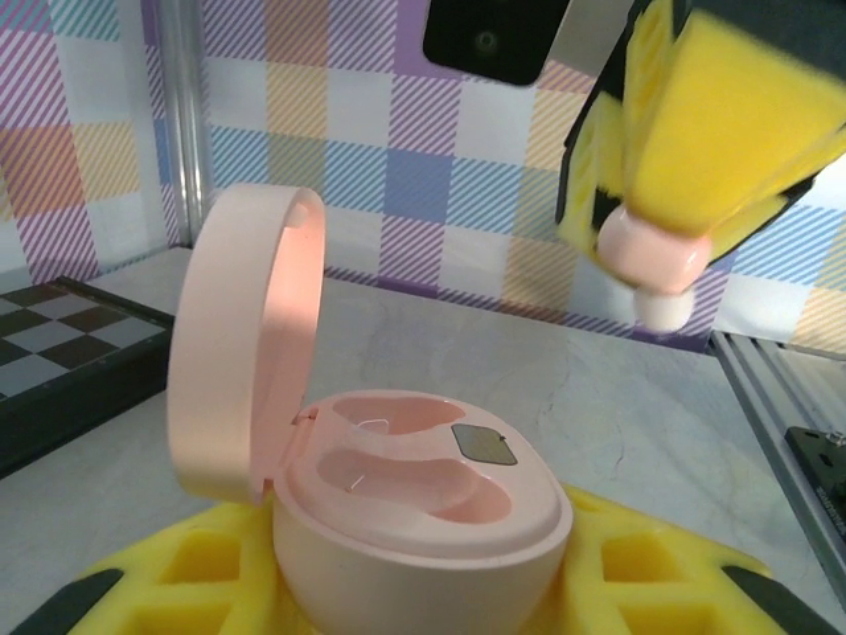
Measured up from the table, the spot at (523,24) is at 10.5 inches.
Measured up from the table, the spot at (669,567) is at 7.7 inches.
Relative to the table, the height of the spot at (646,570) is 7.6 inches.
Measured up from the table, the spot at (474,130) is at 7.7 inches.
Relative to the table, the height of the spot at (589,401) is 0.0 inches.
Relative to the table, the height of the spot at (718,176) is 9.3 inches.
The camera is 9.7 inches above the table.
